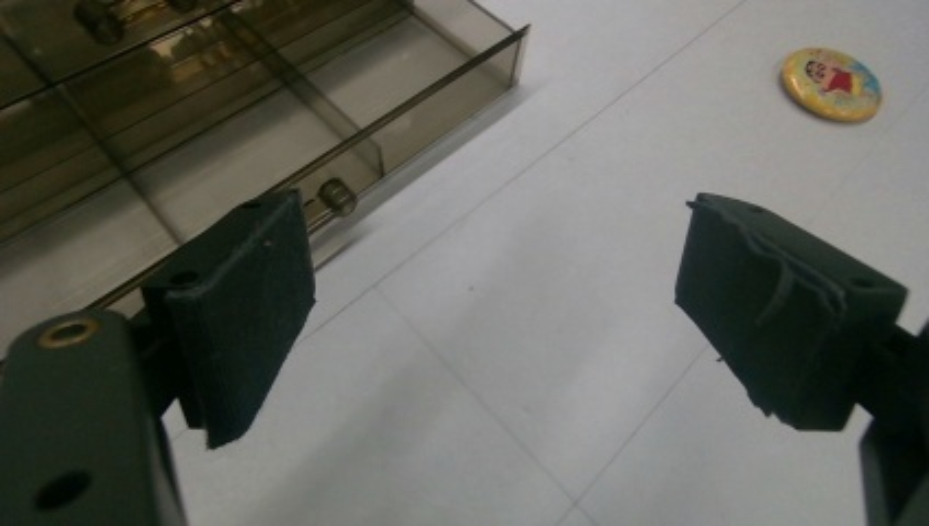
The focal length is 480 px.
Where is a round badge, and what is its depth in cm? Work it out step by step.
Position in the image: (833, 86)
Edges: (785, 62), (877, 108)
Span in pixels = sqrt((877 - 785)^2 + (108 - 62)^2) = 103 px
True span ≈ 4.3 cm
Depth = focal length * true span / span in pixels = 480 * 4.3 / 103 = 20.0 cm
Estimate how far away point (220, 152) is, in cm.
19.0
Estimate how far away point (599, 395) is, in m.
0.151
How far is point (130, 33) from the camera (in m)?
0.213
